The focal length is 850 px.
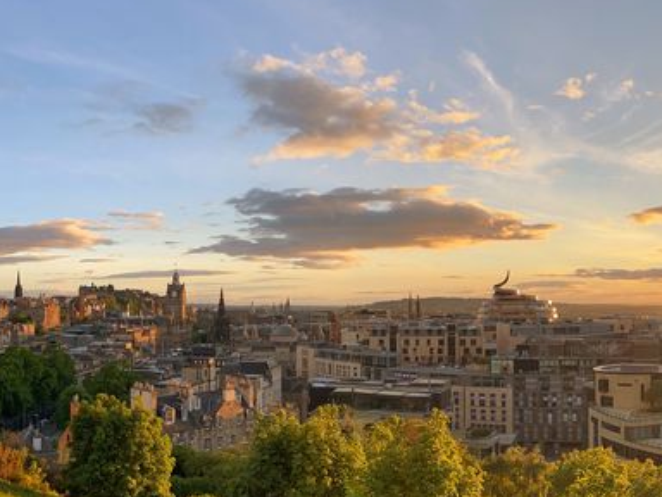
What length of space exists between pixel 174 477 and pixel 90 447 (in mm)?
18336

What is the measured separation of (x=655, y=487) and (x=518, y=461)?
1433 inches

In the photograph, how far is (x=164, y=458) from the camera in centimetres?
3228

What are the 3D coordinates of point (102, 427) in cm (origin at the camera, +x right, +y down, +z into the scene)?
(-796, 638, 3140)

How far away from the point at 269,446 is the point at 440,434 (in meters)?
4.80

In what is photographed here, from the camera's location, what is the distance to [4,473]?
105 feet

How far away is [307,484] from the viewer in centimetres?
2153

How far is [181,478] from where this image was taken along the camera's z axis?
4764 centimetres

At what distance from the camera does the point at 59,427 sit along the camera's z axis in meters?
81.5

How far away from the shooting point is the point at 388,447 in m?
20.4

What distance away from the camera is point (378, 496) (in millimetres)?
19906

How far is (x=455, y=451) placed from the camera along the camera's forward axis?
20.6m

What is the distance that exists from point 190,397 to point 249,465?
54567 millimetres

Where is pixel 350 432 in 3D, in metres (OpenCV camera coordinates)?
(0.73, 5.98, 27.70)

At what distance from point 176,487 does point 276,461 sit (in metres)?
24.6

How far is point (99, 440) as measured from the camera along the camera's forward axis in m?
31.3

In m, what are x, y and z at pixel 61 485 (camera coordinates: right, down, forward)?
(-10.18, 9.14, 34.06)
